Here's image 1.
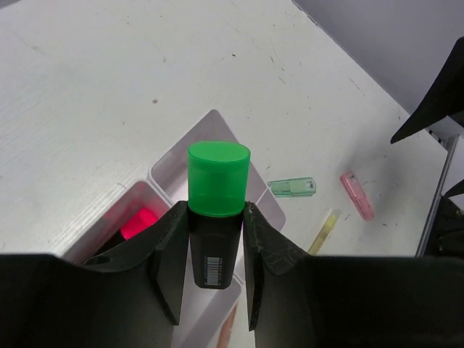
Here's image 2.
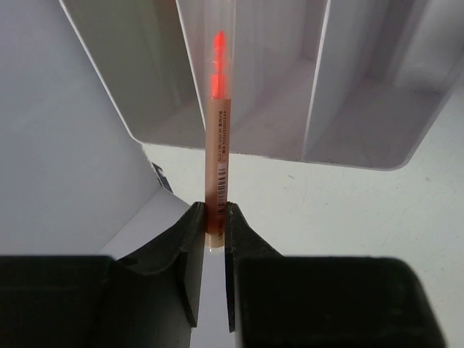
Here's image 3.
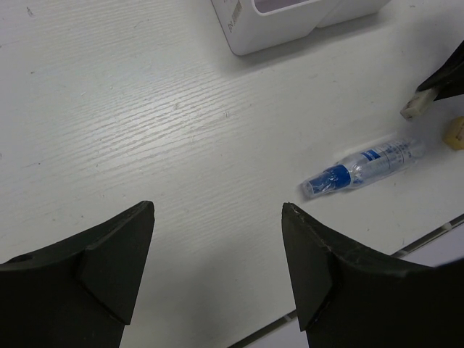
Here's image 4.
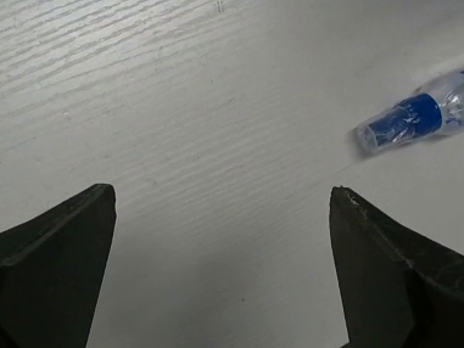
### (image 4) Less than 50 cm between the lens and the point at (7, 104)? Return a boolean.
true

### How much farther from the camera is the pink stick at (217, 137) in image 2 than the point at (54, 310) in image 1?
9.3 cm

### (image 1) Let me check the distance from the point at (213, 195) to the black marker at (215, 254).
4.1 cm

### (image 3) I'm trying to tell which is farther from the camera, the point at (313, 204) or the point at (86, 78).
the point at (313, 204)

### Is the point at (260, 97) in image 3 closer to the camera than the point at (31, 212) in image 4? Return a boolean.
false

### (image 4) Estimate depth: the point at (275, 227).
26.5 cm

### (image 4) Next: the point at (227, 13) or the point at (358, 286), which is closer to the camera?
the point at (358, 286)

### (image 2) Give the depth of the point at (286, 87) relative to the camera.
20.3 cm

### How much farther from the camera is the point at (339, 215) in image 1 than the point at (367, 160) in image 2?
29.0 cm

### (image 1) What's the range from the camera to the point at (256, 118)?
45.3 cm

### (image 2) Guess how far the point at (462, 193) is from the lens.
22.2 cm

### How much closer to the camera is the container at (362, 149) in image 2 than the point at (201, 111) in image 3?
10.6 cm

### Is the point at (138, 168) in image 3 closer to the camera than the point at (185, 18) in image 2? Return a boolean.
false

